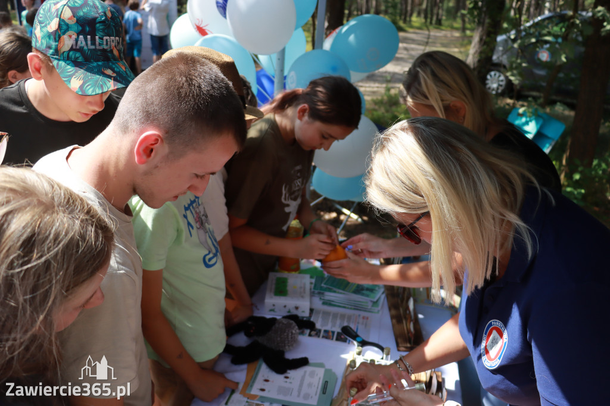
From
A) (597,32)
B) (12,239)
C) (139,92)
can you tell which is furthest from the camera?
(597,32)

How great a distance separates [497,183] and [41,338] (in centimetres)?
113

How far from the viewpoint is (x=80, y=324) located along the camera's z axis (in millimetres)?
925

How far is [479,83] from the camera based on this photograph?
7.22ft

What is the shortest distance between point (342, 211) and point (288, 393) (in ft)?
10.3

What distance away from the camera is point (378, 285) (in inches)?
86.7

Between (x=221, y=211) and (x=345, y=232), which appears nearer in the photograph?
(x=221, y=211)

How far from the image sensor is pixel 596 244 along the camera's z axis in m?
1.11

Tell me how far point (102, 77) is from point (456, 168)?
1.14m

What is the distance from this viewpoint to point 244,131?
1196 mm

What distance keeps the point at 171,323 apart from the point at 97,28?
1.02 meters

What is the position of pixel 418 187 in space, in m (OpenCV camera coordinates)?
(0.32, -0.04, 1.21)

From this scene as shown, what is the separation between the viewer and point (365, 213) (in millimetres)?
4988

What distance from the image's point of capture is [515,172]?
1232 mm

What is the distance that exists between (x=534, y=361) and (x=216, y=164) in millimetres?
973

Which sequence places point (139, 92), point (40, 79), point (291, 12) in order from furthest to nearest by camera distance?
point (291, 12)
point (40, 79)
point (139, 92)

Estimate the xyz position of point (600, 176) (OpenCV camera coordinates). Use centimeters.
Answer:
(309, -28, 448)

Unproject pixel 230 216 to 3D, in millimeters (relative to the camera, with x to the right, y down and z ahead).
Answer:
(-323, 58, 1848)

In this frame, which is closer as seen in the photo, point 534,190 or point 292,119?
point 534,190

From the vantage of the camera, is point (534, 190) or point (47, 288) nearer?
point (47, 288)

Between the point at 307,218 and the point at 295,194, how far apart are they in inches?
14.4

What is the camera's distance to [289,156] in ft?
6.59

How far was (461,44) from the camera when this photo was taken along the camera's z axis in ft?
53.3
